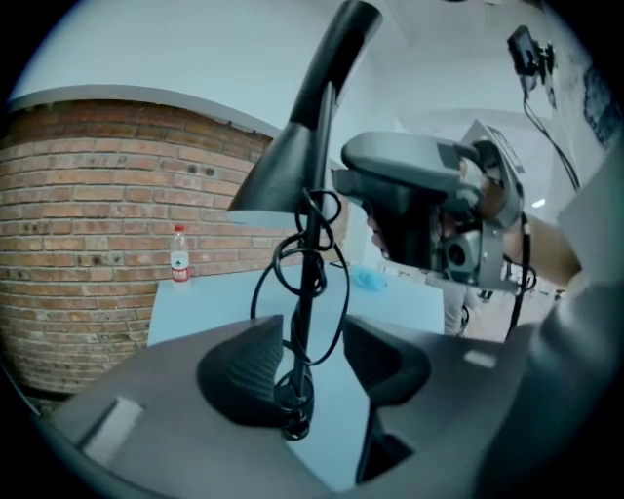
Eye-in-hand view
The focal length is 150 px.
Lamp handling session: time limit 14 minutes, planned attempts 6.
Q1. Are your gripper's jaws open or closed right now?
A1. Open, with a gap between them

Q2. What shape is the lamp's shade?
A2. The lamp's shade is shaped like a cone that widens toward its lower end.

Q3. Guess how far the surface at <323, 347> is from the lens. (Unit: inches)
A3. 12.5 inches

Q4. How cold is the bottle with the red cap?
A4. I can't tell the bottle's temperature from a photo.

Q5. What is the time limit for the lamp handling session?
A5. 14 minutes

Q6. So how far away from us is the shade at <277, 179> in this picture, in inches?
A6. 4.4 inches

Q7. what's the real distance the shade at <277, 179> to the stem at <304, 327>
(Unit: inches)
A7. 4.9 inches

